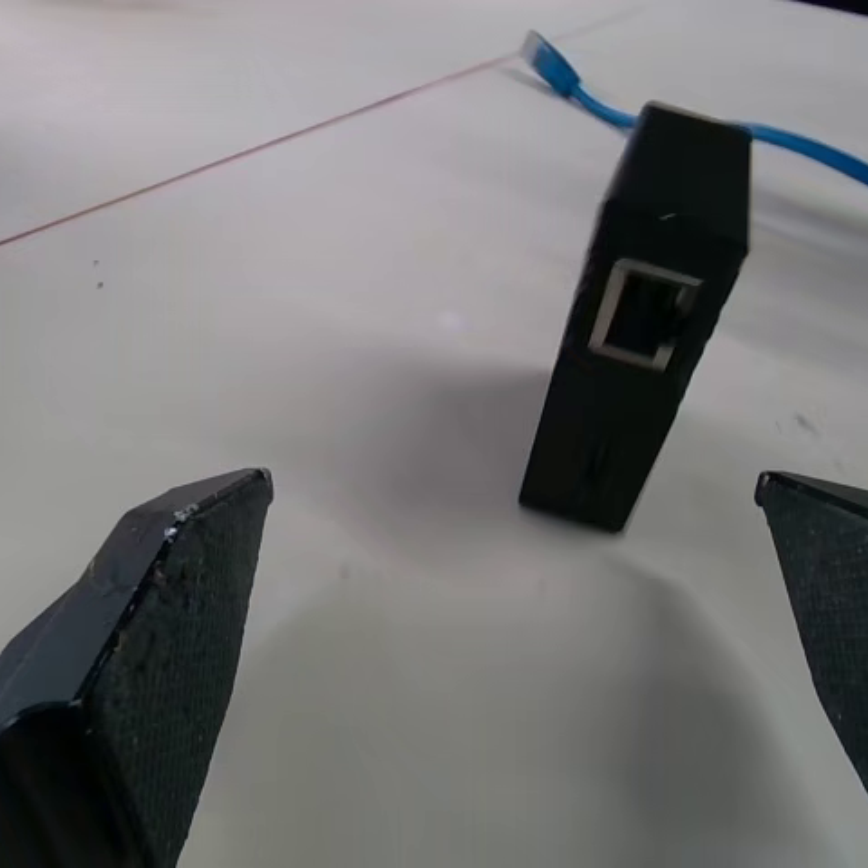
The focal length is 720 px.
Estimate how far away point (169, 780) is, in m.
0.068
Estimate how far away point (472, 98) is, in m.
0.289
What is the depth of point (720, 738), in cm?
9.9
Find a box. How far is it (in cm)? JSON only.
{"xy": [641, 326], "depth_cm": 10.3}
